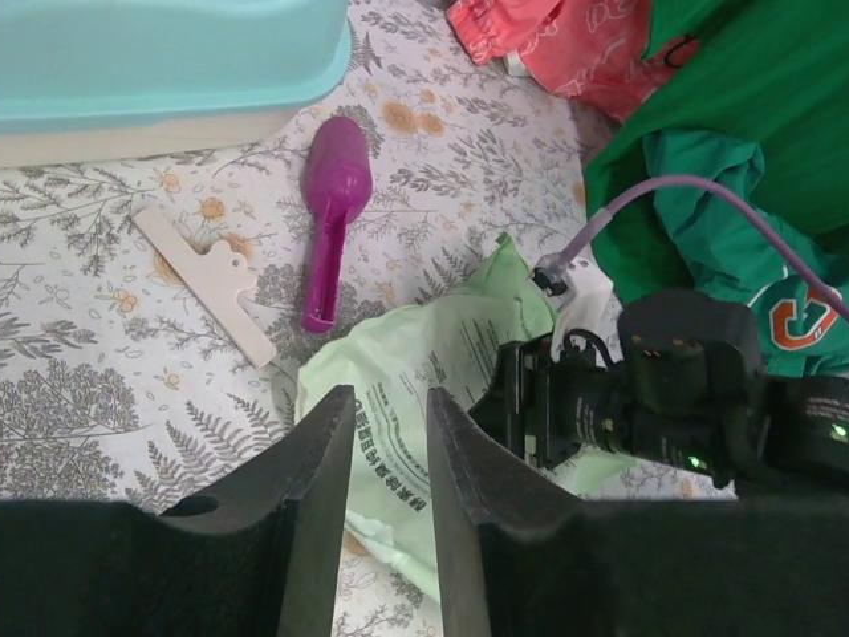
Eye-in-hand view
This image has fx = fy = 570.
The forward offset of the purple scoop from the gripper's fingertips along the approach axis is 33.2cm.
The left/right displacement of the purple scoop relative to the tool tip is 5.2cm to the left.
